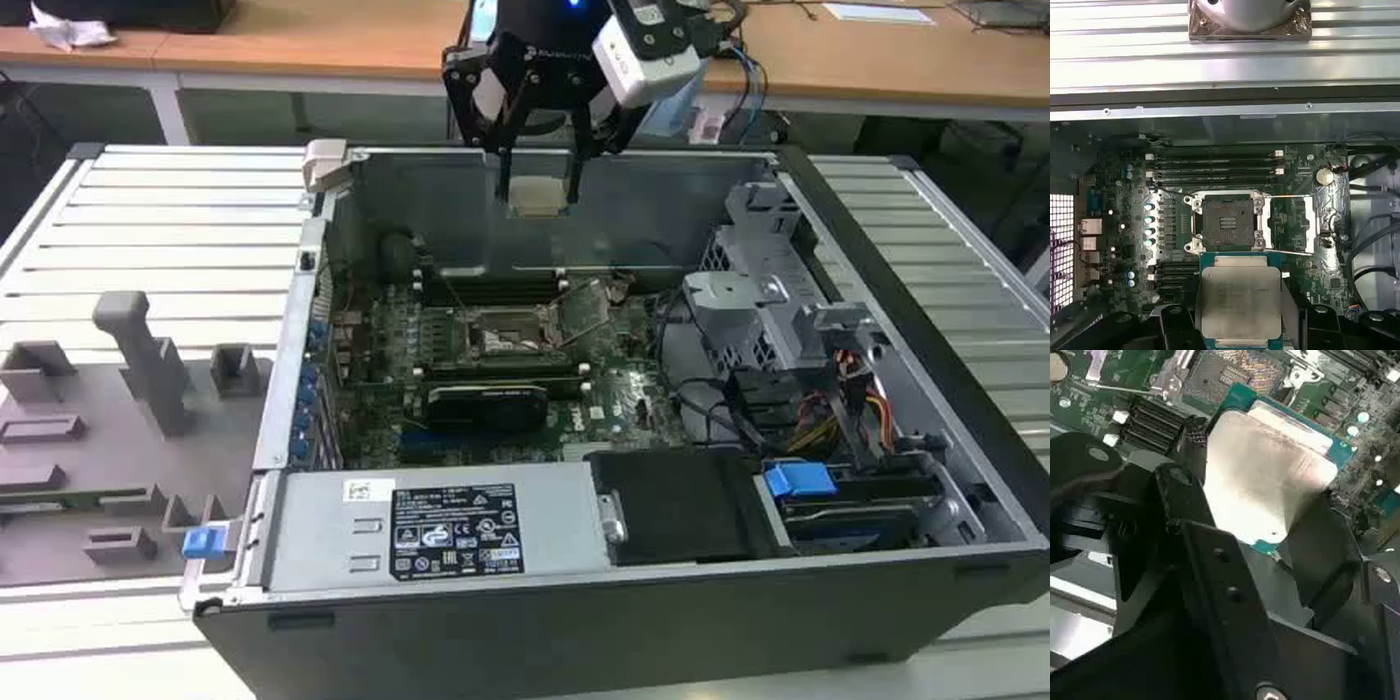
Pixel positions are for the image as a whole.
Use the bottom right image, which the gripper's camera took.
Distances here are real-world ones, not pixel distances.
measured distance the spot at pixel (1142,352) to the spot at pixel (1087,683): 11.0in.
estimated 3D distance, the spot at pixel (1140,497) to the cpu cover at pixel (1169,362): 8.5in.
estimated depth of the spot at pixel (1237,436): 5.4in.
